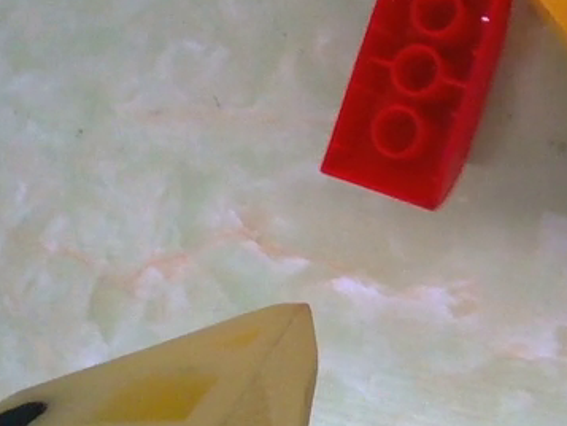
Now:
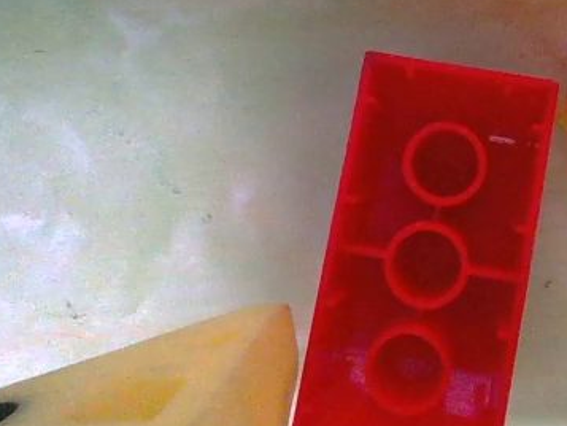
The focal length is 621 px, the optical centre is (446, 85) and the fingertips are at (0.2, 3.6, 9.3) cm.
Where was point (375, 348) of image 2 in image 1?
[380, 116]
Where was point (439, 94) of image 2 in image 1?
out of view
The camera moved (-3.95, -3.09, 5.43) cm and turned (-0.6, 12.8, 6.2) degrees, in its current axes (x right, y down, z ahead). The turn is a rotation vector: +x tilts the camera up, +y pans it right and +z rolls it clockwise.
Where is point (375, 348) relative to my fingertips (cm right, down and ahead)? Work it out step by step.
Match in image 1: (380, 116)
Lens distortion: small
Without the rotation = (380, 116) rotated by (0.6, -12.8, -6.2) degrees = (238, 126)
Parallax in y = 126 − 348 = -222 px
Pixels from centre = 126 − 85 = 41 px
Depth = (focal length × move down − pixels from centre × move ahead) ÷ parallax = (621 × (-3.09) − 41 × 5.43) ÷ (-222) = (-1918.89 − 222.63) ÷ (-222) = -2141.52 ÷ (-222) = 9.6 cm
Right of the camera = (x − centre x) × depth ÷ focal length = (375 − 446) × 9.6 ÷ 621 = -1.1 cm
Down from the camera = (y − centre y) × depth ÷ focal length = (348 − 85) × 9.6 ÷ 621 = 4.1 cm
Offset = (right, down, depth) − fingertips = (-1.1, 4.1, 9.6) − (0.2, 3.6, 9.3) = (-1.3, 0.5, 0.3) cm
Between the fingers? yes
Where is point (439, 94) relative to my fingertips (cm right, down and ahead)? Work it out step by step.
Match in image 1: out of view, so can't triangulate
Depth ≈ 10.0 cm
Right of the camera = (x − centre x) × depth ÷ focal length = (439 − 446) × 10.0 ÷ 621 = -0.1 cm
Down from the camera = (y − centre y) × depth ÷ focal length = (94 − 85) × 10.0 ÷ 621 = 0.1 cm
Offset = (right, down, depth) − fingertips = (-0.1, 0.1, 10.0) − (0.2, 3.6, 9.3) = (-0.3, -3.5, 0.7) cm
Between the fingers? no
